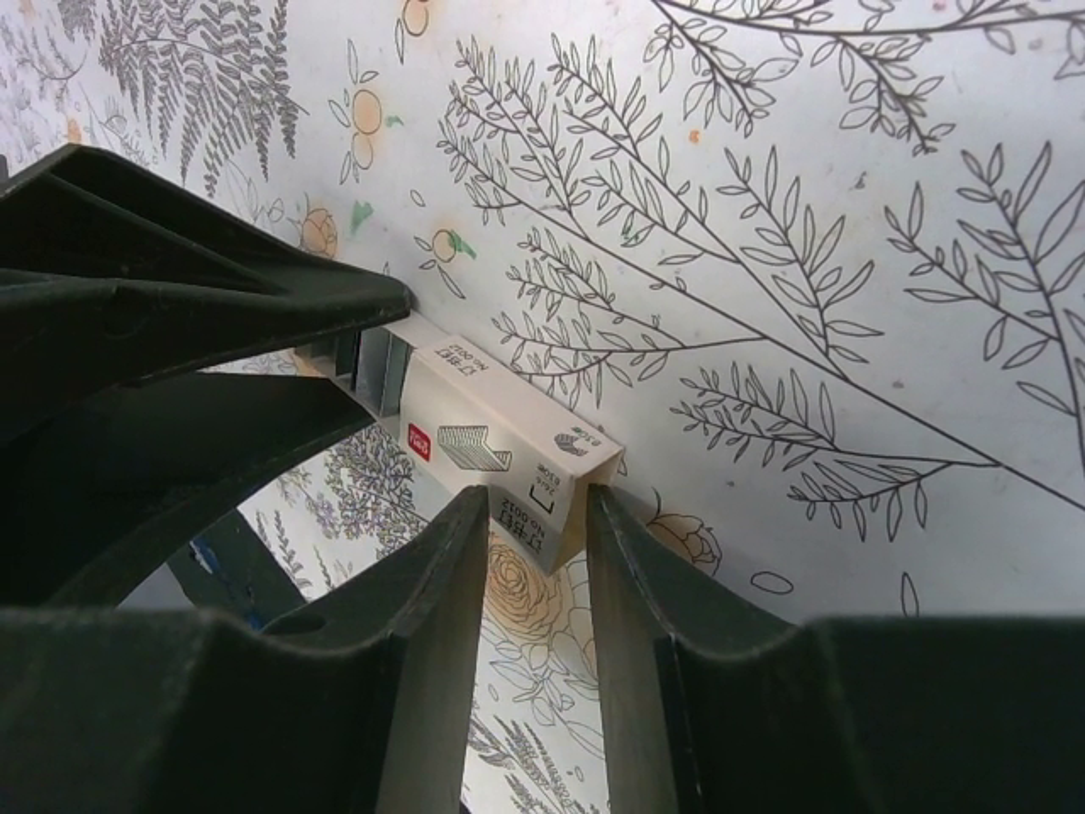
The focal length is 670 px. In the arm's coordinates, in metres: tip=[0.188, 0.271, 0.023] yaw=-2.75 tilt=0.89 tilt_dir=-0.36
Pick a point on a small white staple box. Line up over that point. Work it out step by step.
Small white staple box: pixel (477, 424)
Going straight down, the gripper lands at: (537, 500)
Gap right in the image ~ -0.014 m
Gap up in the image ~ 0.016 m
Image right, in the arm's axes = (cos(yaw), sin(yaw)) = (cos(-2.75), sin(-2.75)) = (-0.924, -0.382)
Image up, in the arm's axes = (-sin(yaw), cos(yaw)) = (0.382, -0.924)
Move = gap right * image right + gap up * image up = -0.014 * (-0.924, -0.382) + 0.016 * (0.382, -0.924) = (0.019, -0.009) m
Target = tip + move = (0.188, 0.271) + (0.019, -0.009) = (0.207, 0.262) m
Distance to move = sqrt(0.019**2 + (-0.009)**2) = 0.021 m
Lined up to begin with (within 0.02 m)? 0.021 >= 0.02, so no
